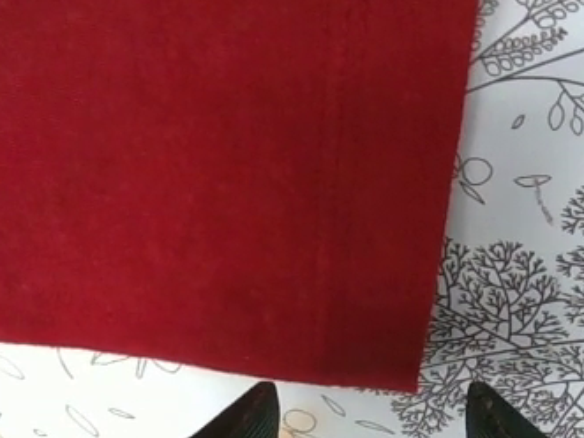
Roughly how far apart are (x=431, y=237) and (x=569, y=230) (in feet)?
0.089

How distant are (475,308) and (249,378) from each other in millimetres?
60

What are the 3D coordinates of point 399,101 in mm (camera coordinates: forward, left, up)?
(129, -20, 21)

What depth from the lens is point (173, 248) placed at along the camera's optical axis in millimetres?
155

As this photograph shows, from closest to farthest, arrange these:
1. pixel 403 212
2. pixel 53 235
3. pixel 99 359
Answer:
pixel 403 212
pixel 53 235
pixel 99 359

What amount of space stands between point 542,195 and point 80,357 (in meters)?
0.122

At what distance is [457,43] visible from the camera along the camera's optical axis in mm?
121

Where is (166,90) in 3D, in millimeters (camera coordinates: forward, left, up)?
(139, 23, 24)

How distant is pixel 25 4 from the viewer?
0.454ft

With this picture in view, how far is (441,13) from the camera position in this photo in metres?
0.120

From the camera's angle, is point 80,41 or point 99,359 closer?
point 80,41

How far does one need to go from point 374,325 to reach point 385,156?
1.54 inches

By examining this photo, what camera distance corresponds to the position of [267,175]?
14.2 centimetres

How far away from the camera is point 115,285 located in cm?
16.3

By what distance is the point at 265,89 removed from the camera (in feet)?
0.440

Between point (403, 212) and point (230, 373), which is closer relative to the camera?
point (403, 212)

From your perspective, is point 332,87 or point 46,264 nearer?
point 332,87

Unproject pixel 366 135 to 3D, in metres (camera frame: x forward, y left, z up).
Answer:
(0.133, -0.014, 0.016)

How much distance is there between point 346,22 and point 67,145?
64 mm

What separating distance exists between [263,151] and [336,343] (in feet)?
0.152

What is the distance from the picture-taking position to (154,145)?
0.146 m

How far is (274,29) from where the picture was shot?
0.421ft

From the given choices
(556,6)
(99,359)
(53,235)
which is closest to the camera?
(556,6)
